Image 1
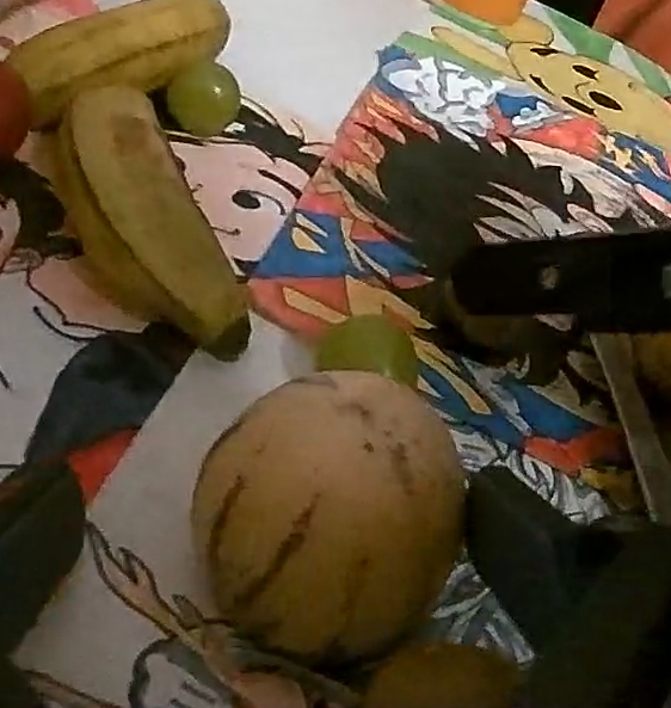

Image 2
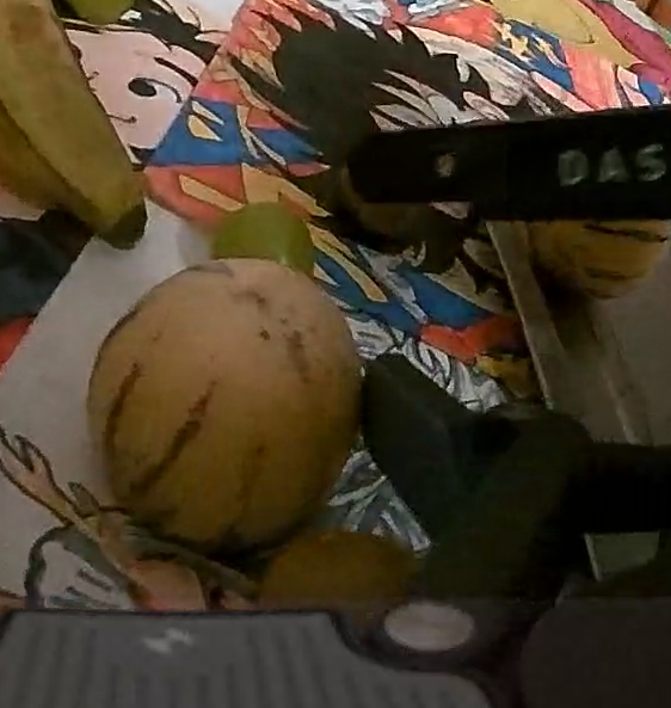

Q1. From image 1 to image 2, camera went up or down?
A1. Down.

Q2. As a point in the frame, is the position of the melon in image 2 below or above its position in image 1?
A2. Above.

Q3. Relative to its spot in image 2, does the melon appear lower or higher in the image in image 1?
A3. Lower.

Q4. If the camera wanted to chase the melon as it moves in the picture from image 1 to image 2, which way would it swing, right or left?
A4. Left.

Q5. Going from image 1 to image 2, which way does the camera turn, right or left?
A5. Right.

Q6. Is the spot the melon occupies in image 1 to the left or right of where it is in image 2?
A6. Right.

